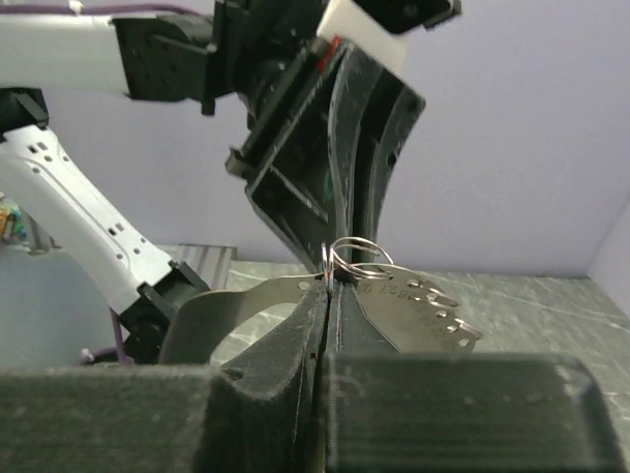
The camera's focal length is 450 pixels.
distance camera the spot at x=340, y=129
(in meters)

Approximately 0.223 m.

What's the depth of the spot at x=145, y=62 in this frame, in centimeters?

Approximately 32.2 cm.

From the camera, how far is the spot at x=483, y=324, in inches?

Approximately 27.5 in.

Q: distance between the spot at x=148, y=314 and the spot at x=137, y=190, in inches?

Approximately 13.7 in.

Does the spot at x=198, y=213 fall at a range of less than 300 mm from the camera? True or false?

False.

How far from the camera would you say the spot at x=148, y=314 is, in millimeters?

Approximately 452 mm.

